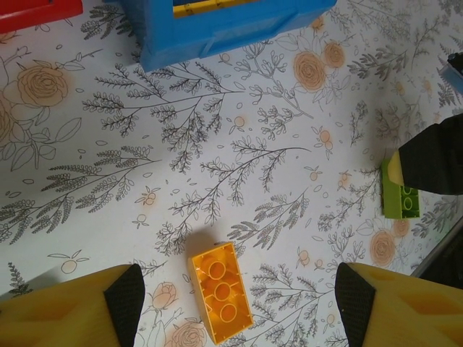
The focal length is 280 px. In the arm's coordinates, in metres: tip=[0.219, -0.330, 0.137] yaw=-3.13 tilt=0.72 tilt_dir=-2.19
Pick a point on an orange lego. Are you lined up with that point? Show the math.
Orange lego: pixel (214, 269)
Spot straight below the gripper: (161, 240)
Error right in the image ≈ 0.034 m
Error up in the image ≈ -0.020 m
Image right, in the arm's axes = (cos(yaw), sin(yaw)) = (cos(-3.13), sin(-3.13)) = (-1.000, -0.012)
Image up, in the arm's axes = (-sin(yaw), cos(yaw)) = (0.012, -1.000)
Move = error right × image right + error up × image up = 0.034 × (-1.000, -0.012) + (-0.020) × (0.012, -1.000) = (-0.034, 0.020) m
Target = tip + move = (0.219, -0.330) + (-0.034, 0.020) = (0.185, -0.310) m
Length of the move = √((-0.034)² + 0.020²) = 0.039 m
Lined up (within 0.02 m)? 0.039 ≥ 0.02, so no
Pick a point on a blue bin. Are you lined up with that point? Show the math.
Blue bin: pixel (171, 40)
Spot straight below the gripper: (161, 240)
Error right in the image ≈ -0.009 m, ignoring height (the point only appears right of the landing spot because of the viewpoint)
Error up in the image ≈ 0.115 m
Image right, in the arm's axes = (cos(yaw), sin(yaw)) = (cos(-3.13), sin(-3.13)) = (-1.000, -0.012)
Image up, in the arm's axes = (-sin(yaw), cos(yaw)) = (0.012, -1.000)
Move = error right × image right + error up × image up = -0.009 × (-1.000, -0.012) + 0.115 × (0.012, -1.000) = (0.010, -0.115) m
Target = tip + move = (0.219, -0.330) + (0.010, -0.115) = (0.229, -0.445) m
Length of the move = √(0.010² + (-0.115)²) = 0.115 m
Lined up (within 0.02 m)? 0.115 ≥ 0.02, so no
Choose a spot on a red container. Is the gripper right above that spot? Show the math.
Red container: pixel (18, 14)
Spot straight below the gripper: (161, 240)
Error right in the image ≈ -0.083 m
Error up in the image ≈ 0.126 m
Image right, in the arm's axes = (cos(yaw), sin(yaw)) = (cos(-3.13), sin(-3.13)) = (-1.000, -0.012)
Image up, in the arm's axes = (-sin(yaw), cos(yaw)) = (0.012, -1.000)
Move = error right × image right + error up × image up = -0.083 × (-1.000, -0.012) + 0.126 × (0.012, -1.000) = (0.085, -0.125) m
Target = tip + move = (0.219, -0.330) + (0.085, -0.125) = (0.304, -0.455) m
Length of the move = √(0.085² + (-0.125)²) = 0.151 m
Lined up (within 0.02 m)? 0.151 ≥ 0.02, so no
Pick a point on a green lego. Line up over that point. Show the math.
Green lego: pixel (401, 200)
Spot straight below the gripper: (161, 240)
Error right in the image ≈ 0.241 m
Error up in the image ≈ 0.026 m
Image right, in the arm's axes = (cos(yaw), sin(yaw)) = (cos(-3.13), sin(-3.13)) = (-1.000, -0.012)
Image up, in the arm's axes = (-sin(yaw), cos(yaw)) = (0.012, -1.000)
Move = error right × image right + error up × image up = 0.241 × (-1.000, -0.012) + 0.026 × (0.012, -1.000) = (-0.241, -0.029) m
Target = tip + move = (0.219, -0.330) + (-0.241, -0.029) = (-0.022, -0.359) m
Length of the move = √((-0.241)² + (-0.029)²) = 0.243 m
Lined up already (within 0.02 m)? 0.243 ≥ 0.02, so no
